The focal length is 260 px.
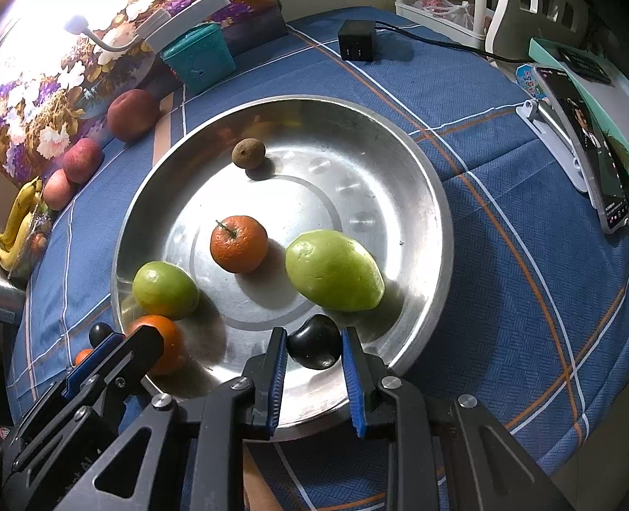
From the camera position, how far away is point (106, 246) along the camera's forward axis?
208mm

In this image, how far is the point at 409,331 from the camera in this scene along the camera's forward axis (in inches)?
4.22

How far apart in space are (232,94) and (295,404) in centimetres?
31.0

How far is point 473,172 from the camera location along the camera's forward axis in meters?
0.157

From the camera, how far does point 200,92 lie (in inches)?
10.68

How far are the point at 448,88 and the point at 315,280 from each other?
23.9 centimetres

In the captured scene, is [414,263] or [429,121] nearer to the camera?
[414,263]

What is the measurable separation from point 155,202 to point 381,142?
18.3cm

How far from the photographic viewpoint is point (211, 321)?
0.159 meters

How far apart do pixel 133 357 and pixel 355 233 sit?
0.142 meters

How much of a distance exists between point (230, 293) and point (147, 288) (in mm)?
56

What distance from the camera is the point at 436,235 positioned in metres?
0.120

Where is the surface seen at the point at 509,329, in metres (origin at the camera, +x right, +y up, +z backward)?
(0.120, -0.043, -0.118)

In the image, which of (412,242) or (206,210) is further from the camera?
(206,210)

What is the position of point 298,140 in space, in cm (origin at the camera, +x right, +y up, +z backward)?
(-1.3, 9.2, -19.0)

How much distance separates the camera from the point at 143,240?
0.177m

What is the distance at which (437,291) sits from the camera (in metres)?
0.107

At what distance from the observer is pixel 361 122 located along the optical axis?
0.516 ft

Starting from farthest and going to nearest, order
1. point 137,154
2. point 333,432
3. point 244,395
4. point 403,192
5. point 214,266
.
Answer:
point 137,154 → point 214,266 → point 403,192 → point 333,432 → point 244,395

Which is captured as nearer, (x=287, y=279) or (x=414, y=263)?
(x=414, y=263)

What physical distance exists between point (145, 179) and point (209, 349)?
5.91 inches

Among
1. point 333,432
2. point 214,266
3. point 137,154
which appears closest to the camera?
point 333,432

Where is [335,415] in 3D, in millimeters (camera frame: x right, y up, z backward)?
(9, -70, -97)
